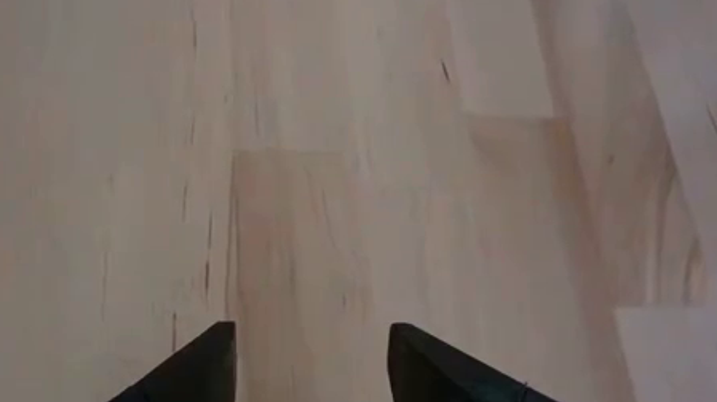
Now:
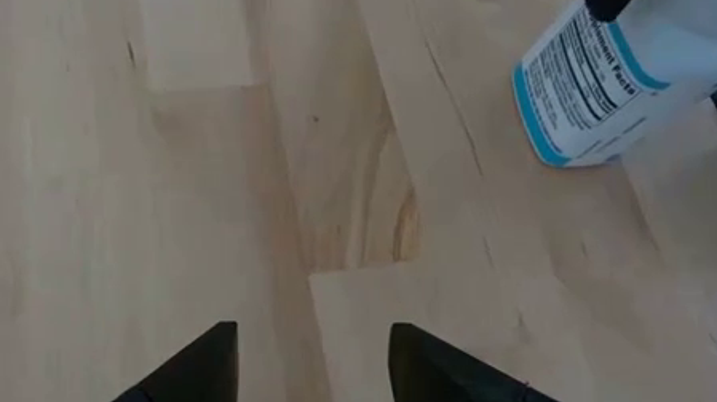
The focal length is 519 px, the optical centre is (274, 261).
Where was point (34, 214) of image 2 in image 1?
[373, 218]
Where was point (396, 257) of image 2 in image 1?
[687, 302]
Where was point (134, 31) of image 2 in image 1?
[447, 51]
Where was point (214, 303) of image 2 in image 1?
[535, 325]
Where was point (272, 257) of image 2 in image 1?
[581, 288]
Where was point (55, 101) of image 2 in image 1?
[382, 110]
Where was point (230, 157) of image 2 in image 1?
[540, 186]
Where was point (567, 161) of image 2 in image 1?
out of view
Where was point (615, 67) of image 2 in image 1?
out of view
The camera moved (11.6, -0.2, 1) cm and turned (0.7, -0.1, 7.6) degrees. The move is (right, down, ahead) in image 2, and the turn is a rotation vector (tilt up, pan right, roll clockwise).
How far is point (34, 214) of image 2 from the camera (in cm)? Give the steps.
In image 1: (373, 218)
Lens distortion: small
With the camera's turn undone = (373, 218) rotated by (-0.7, 0.1, -7.6) degrees = (368, 212)
Parallax in x = 368 - 34 = 334 px
Pixels from centre = 368 - 274 = 94 px
Depth = (focal length * move right - pixels from centre * move ahead) / parallax = (519 * 11.6 - 94 * 1) / 334 = (6020.4 - 94) / 334 = 5926.4 / 334 = 17.7 cm
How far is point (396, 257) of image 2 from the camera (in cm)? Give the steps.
In image 1: (687, 302)
Lens distortion: small
With the camera's turn undone = (687, 302) rotated by (-0.7, 0.1, -7.6) degrees = (691, 253)
Parallax in x = 691 - 396 = 295 px
Pixels from centre = 691 - 274 = 417 px
Depth = (focal length * move right - pixels from centre * move ahead) / parallax = (519 * 11.6 - 417 * 1) / 295 = (6020.4 - 417) / 295 = 5603.4 / 295 = 19.0 cm
